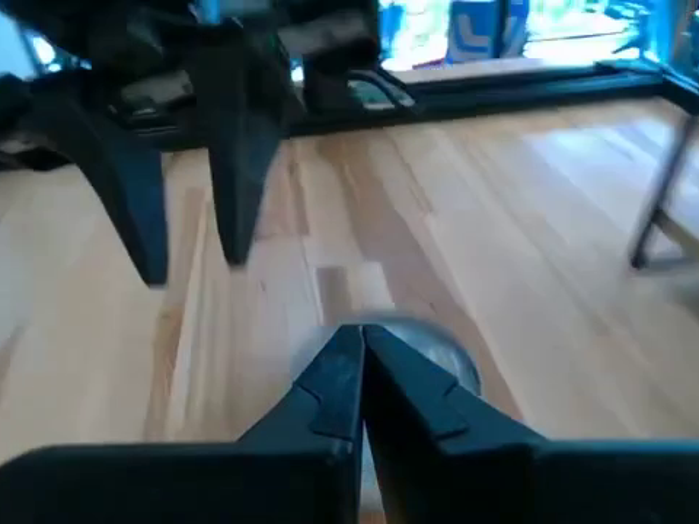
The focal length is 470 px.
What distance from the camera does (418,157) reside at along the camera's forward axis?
44.8 centimetres

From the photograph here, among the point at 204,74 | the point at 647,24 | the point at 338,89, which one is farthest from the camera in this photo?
the point at 647,24

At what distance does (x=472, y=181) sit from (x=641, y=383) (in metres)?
0.214

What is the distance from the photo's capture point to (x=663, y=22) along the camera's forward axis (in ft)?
8.815

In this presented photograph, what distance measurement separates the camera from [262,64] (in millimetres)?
167

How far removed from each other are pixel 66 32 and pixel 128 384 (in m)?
0.174

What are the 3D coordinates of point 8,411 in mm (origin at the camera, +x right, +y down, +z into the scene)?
(-181, 79, 238)

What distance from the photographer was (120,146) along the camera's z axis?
0.186 metres

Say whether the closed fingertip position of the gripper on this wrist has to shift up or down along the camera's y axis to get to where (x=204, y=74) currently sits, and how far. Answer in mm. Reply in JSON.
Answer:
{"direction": "up", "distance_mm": 84}

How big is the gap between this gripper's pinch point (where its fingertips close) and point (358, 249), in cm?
23.3

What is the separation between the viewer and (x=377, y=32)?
0.181 m

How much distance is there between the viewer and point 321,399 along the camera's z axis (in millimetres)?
69

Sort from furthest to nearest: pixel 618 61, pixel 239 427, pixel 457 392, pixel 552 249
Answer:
pixel 618 61 > pixel 552 249 > pixel 239 427 > pixel 457 392

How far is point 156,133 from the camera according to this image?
18.65 inches

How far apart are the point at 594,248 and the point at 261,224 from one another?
240 mm

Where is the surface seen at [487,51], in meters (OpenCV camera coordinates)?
(0.735, -1.130, 2.576)

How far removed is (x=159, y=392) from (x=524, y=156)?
36.6 centimetres

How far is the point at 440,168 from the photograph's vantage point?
0.431 meters

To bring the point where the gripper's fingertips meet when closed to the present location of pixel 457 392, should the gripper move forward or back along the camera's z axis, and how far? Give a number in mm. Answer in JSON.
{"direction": "back", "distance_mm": 36}

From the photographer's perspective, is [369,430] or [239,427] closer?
[369,430]

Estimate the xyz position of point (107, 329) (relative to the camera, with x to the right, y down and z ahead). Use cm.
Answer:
(-15.0, 4.2, 28.4)

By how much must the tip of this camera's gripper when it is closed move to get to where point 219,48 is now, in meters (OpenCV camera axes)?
(-0.049, -0.091, 0.049)

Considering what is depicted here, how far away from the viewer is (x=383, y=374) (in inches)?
3.21

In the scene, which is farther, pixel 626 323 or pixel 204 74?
pixel 626 323

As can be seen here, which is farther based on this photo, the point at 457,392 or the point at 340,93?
the point at 340,93

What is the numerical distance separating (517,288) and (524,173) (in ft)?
0.506

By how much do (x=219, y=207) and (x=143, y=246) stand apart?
0.035 meters
